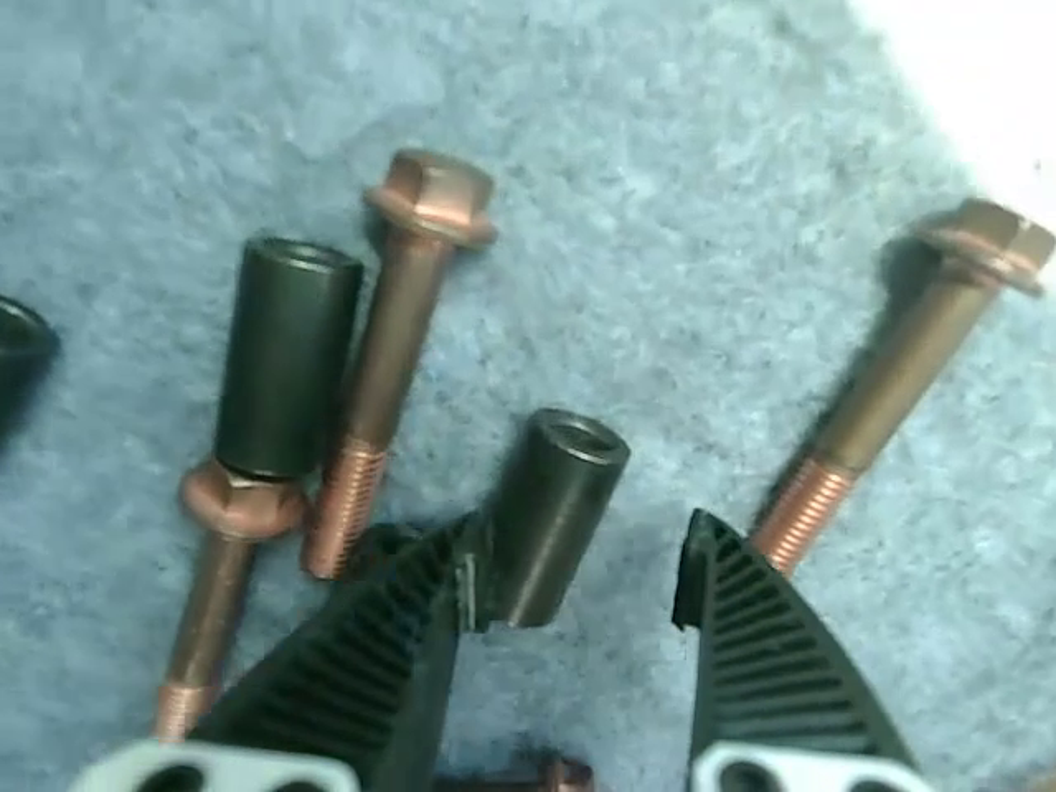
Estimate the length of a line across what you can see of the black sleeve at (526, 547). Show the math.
Physical size ≈ 3.8 cm
Opposite edges: (492, 620), (588, 417)
Size in pixels = √((588 - 492)² + (620 - 417)²) = 225 px
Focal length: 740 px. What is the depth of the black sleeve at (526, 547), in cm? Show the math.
Depth = focal length × physical size / size in pixels = 740 × 3.8 / 225 = 12.5 cm
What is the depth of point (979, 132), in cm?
11.7
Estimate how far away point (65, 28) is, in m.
0.110
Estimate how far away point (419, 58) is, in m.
0.112
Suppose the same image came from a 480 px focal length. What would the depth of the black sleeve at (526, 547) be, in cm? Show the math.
Depth = focal length × physical size / size in pixels = 480 × 3.8 / 225 = 8.1 cm
